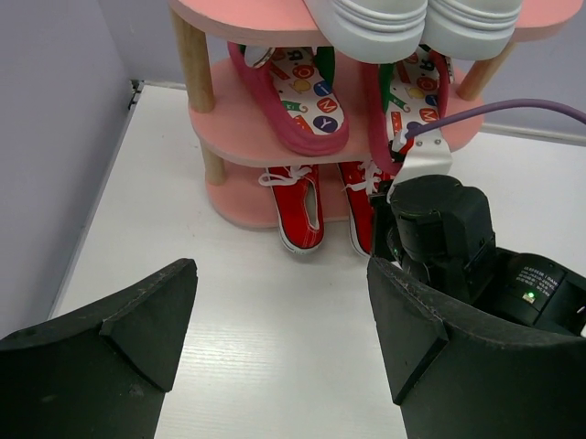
Report the depth value at pixel (528, 57). (Unit: inches) Don't use digits.
Twenty-four inches.
What distance separates pixel (558, 298) from the camera (inches)? Don't use digits.
Ten inches.
How far away does the shoe shelf located at (240, 128) sit from the point where this was shot (inches)? Don't use digits.
Seventeen inches.
Estimate the camera's range to pixel (71, 192). (Unit: inches) Don't use digits.
Twenty-two inches.
